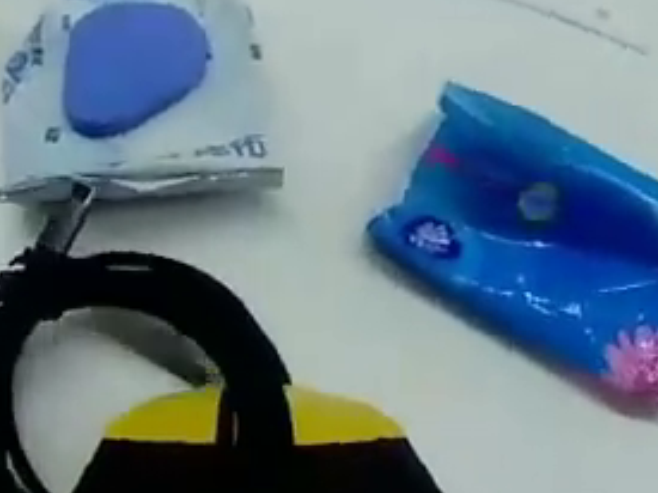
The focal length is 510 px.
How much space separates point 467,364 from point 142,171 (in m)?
0.129

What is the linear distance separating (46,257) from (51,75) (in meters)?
0.127

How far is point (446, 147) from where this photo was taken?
6.64 inches

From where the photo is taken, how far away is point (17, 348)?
0.430 ft

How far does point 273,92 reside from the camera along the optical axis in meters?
0.227

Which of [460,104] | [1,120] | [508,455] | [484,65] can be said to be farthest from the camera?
[484,65]

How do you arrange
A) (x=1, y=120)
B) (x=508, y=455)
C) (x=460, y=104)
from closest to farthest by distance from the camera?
(x=508, y=455)
(x=460, y=104)
(x=1, y=120)

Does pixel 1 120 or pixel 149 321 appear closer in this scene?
pixel 149 321

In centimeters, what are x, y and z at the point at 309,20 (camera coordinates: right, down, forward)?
(-0.9, -12.9, 27.0)

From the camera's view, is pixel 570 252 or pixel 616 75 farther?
pixel 616 75

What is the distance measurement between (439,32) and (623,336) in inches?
7.96

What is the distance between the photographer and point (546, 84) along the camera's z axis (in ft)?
0.826

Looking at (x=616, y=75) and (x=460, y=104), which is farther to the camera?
(x=616, y=75)

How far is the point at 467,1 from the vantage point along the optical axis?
12.06 inches

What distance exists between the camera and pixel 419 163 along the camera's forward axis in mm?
176

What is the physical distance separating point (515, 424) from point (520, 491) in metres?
0.022

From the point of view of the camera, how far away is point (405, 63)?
0.250m

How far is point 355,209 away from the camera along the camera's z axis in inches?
7.42

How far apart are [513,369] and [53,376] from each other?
0.144 metres

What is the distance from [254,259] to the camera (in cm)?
17.1

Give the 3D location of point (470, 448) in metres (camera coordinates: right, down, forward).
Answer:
(0.043, 0.060, 0.138)

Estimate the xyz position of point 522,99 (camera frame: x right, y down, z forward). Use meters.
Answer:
(0.102, -0.072, 0.240)

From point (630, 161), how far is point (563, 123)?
41mm
